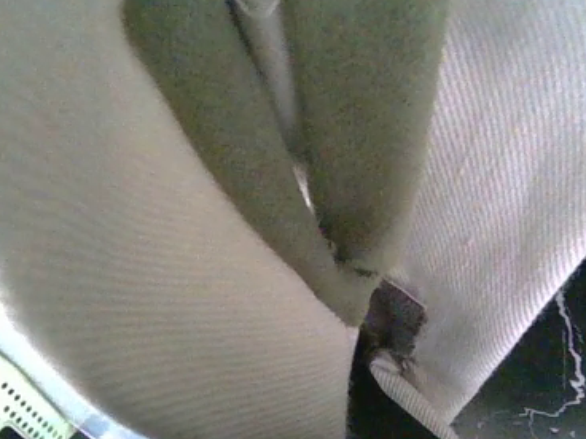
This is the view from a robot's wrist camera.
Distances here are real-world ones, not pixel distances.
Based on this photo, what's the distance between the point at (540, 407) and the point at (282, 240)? approx 6.6 cm
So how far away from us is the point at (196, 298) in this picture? Approximately 6.4 cm.
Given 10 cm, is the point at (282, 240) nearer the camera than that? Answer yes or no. Yes.
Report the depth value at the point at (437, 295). It's roughly 10.4 cm from the lens.
